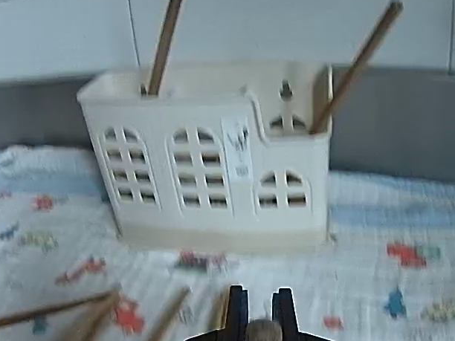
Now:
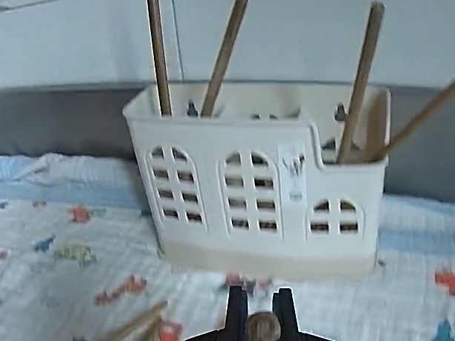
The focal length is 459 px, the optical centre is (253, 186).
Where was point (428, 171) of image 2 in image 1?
[381, 148]
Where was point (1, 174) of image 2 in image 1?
out of view
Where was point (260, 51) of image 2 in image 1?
[212, 37]
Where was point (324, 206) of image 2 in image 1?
[270, 179]
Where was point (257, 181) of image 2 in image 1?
[205, 157]
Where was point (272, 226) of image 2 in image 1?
[222, 202]
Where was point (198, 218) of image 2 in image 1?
[151, 198]
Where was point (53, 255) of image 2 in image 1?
[17, 242]
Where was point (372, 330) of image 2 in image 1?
[322, 301]
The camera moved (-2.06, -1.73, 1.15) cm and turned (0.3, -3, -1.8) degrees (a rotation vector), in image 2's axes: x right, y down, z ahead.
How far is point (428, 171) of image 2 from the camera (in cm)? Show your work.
Same point in image 1: (381, 148)
Lens distortion: too large to triangulate
Depth: about 43.4 cm
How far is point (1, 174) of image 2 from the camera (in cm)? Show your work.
Same point in image 1: out of view, so can't triangulate
Depth: about 55.3 cm
